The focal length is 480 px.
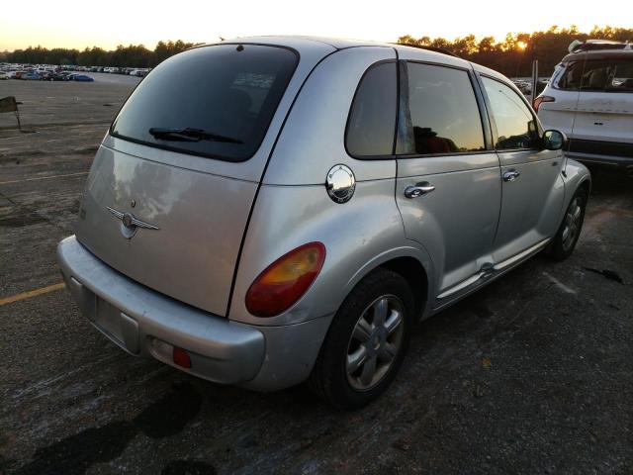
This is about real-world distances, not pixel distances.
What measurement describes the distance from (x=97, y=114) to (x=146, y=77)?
55.1 feet

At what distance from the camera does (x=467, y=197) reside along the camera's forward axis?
2.78 meters

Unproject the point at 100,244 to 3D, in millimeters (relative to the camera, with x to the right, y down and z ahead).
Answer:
(-1060, 36, 2365)

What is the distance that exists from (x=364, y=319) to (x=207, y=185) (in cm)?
96

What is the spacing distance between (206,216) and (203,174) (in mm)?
188

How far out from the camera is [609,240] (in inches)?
208

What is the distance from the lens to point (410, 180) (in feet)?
7.86

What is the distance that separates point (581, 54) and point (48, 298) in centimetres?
733

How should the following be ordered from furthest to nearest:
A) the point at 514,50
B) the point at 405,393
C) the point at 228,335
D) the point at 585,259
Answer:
the point at 514,50
the point at 585,259
the point at 405,393
the point at 228,335

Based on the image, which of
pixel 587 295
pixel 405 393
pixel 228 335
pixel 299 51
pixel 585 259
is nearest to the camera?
pixel 228 335

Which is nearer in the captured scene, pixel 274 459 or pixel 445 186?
pixel 274 459

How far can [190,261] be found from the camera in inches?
78.0

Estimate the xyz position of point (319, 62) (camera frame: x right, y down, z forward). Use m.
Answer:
(0.02, -0.77, 2.14)

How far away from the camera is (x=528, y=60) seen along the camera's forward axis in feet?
109

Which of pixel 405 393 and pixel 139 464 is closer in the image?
pixel 139 464

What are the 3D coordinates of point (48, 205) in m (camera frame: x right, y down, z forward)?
(-3.18, -0.38, 5.72)

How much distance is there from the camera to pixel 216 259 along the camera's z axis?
1.92 meters

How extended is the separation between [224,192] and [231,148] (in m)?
0.21

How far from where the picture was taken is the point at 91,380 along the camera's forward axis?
2.57 meters

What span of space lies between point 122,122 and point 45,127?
12.5m

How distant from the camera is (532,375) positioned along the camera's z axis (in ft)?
9.23

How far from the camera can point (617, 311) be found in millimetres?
3666

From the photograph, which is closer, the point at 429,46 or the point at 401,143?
the point at 401,143
